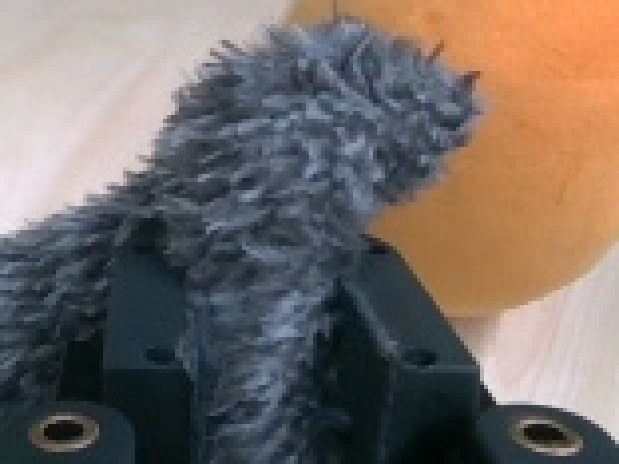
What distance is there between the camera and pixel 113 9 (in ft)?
1.07

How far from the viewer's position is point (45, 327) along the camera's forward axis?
0.375 ft

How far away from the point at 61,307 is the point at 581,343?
225 mm

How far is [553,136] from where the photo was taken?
19.8 centimetres

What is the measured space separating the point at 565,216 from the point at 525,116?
2.8 cm

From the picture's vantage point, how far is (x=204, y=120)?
4.46 inches

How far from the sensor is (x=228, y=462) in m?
0.09

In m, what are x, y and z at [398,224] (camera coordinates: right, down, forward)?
(0.019, -0.002, 0.201)

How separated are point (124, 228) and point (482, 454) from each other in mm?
58

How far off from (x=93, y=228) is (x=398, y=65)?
49mm

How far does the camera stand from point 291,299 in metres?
0.10

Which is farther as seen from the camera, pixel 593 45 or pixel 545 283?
pixel 545 283

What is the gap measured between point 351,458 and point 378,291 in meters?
0.02

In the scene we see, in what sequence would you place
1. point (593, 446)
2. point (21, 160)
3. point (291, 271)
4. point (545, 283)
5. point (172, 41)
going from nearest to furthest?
1. point (593, 446)
2. point (291, 271)
3. point (545, 283)
4. point (21, 160)
5. point (172, 41)

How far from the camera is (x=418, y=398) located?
80mm

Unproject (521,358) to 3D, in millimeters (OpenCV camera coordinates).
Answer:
(66, 41, 288)

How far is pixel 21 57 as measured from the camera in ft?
0.96

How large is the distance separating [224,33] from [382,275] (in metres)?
0.26

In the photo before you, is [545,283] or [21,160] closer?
[545,283]

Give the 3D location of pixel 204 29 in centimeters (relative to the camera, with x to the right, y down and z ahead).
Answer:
(-4.2, -8.0, 33.8)

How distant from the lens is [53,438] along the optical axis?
0.231ft

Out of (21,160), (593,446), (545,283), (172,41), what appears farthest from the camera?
(172,41)
